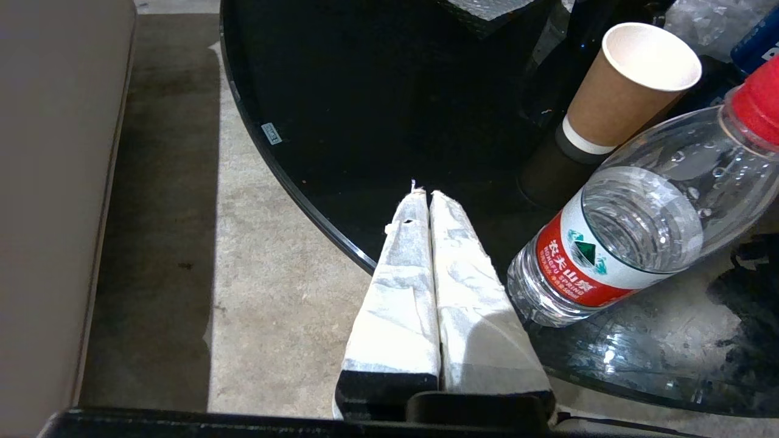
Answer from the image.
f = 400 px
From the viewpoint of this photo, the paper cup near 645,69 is 326 millimeters away.
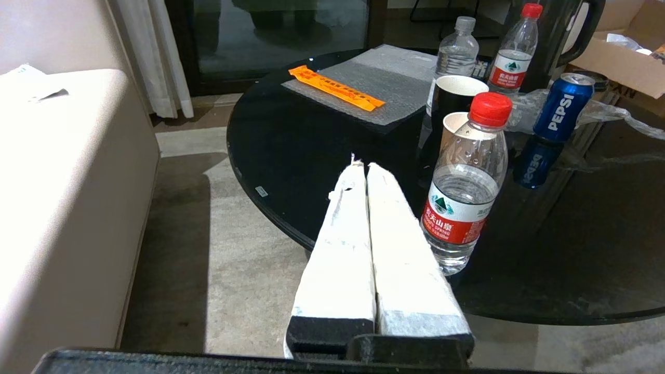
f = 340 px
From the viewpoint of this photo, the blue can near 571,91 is 576 millimeters away.
